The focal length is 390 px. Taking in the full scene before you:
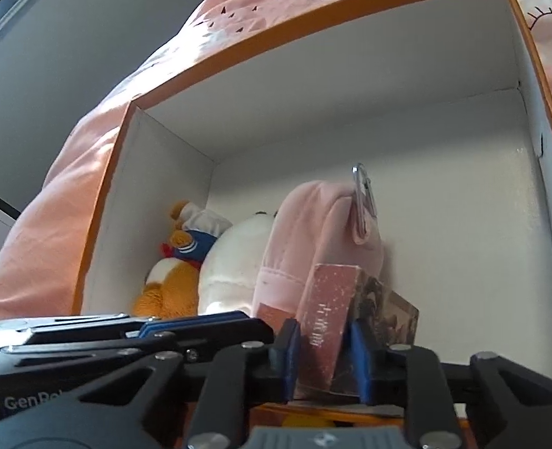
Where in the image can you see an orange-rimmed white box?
[312, 23]

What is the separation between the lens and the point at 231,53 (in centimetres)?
26.3

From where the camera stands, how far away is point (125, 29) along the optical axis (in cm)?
135.3

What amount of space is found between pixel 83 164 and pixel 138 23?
1325 mm

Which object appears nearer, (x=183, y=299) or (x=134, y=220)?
(x=183, y=299)

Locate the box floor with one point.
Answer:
[480,250]

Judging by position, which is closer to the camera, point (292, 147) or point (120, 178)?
point (120, 178)

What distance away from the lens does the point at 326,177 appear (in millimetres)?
312

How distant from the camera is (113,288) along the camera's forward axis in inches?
11.15

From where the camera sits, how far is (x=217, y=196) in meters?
0.377

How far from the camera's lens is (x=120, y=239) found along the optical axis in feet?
0.968

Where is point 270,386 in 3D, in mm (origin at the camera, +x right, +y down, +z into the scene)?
(-2, 38, 89)

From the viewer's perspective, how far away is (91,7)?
1.234 m

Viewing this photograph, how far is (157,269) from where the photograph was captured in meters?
0.278

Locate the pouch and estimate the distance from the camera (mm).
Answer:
[317, 229], 190 mm

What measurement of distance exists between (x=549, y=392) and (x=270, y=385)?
0.063m

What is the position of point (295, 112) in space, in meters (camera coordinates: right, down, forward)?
(0.015, -0.092, 0.316)

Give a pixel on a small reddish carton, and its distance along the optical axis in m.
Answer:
(328,323), 0.134 m

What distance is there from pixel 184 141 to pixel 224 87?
0.296 feet

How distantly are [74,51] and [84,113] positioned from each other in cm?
24.6

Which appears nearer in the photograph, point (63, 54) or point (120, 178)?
point (120, 178)
